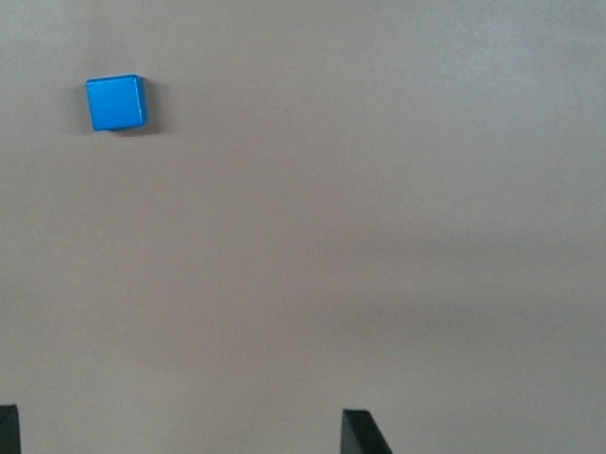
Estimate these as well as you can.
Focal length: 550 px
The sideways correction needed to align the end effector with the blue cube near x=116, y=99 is 9cm to the left.
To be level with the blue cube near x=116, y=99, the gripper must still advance 39cm.
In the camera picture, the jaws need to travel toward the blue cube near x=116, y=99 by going up.
